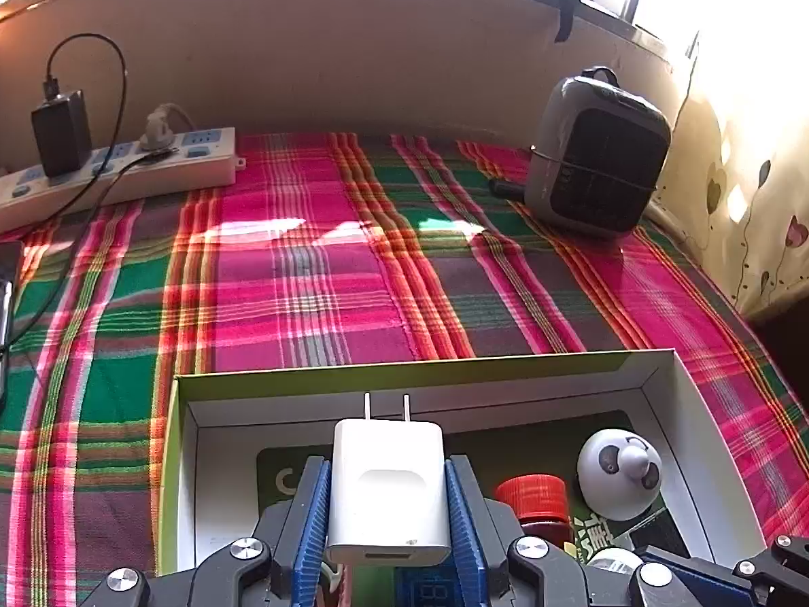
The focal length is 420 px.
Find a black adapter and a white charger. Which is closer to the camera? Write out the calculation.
Black adapter: at (62, 132), depth: about 22.1 cm
White charger: at (390, 507), depth: about 10.3 cm
Depths: 10.3 < 22.1
Answer: white charger
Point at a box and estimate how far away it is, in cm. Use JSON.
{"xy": [239, 436], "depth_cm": 16.3}
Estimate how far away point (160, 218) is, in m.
0.256
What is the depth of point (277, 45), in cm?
33.1
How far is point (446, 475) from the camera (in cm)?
11.1
